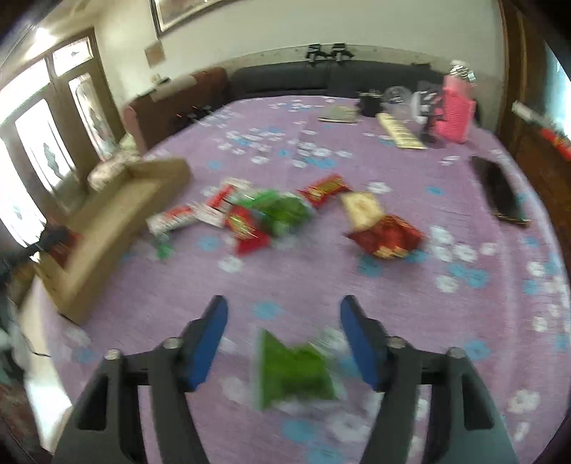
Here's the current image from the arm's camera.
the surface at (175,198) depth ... 306 millimetres
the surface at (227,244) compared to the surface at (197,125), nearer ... the surface at (227,244)
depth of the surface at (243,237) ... 210 millimetres
